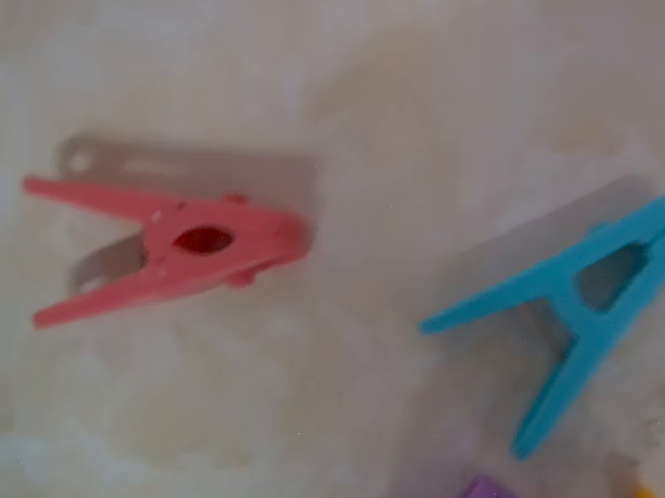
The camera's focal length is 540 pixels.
Quick sanity check: the surface at x=509, y=446 more than 20 centimeters out from the camera?
Answer:
No.
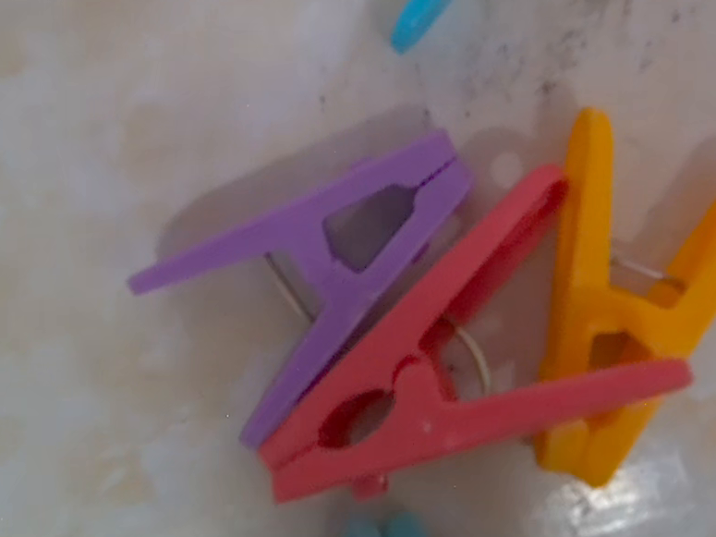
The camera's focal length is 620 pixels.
Quick sanity check: the surface at x=323, y=56 more than 6 centimeters out from the camera?
Answer:
Yes.
